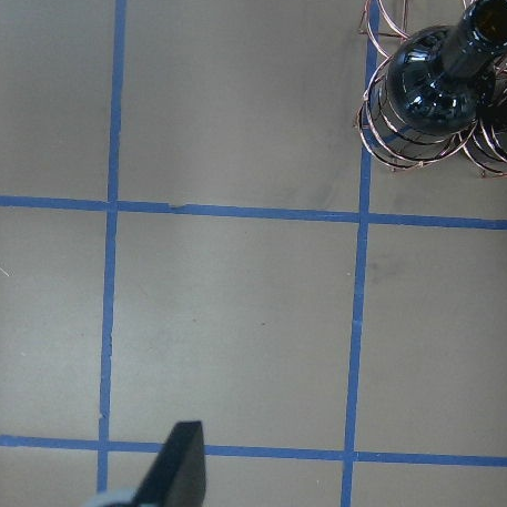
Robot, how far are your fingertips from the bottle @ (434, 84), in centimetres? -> roughly 22.8 cm
